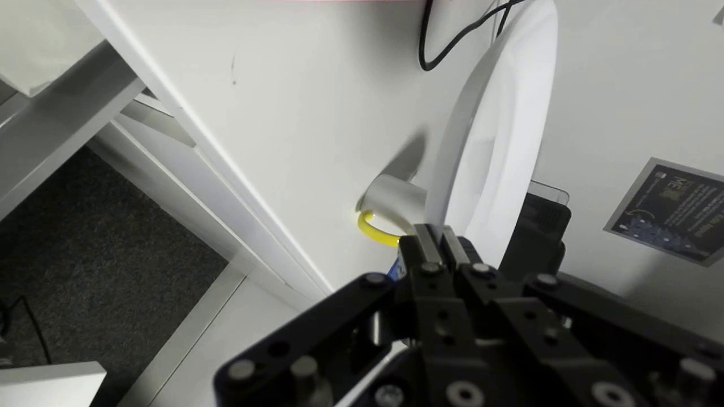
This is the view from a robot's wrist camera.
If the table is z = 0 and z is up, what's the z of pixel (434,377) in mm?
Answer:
215 mm
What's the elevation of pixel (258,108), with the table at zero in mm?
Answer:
0 mm
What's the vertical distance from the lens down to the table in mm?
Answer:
223 mm
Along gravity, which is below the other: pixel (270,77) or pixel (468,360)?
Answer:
pixel (270,77)
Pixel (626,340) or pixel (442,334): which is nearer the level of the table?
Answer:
pixel (442,334)
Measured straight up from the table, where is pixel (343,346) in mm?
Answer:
189 mm
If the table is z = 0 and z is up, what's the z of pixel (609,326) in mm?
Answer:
244 mm
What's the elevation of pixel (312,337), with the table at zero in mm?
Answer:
185 mm
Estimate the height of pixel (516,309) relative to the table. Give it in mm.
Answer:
223 mm
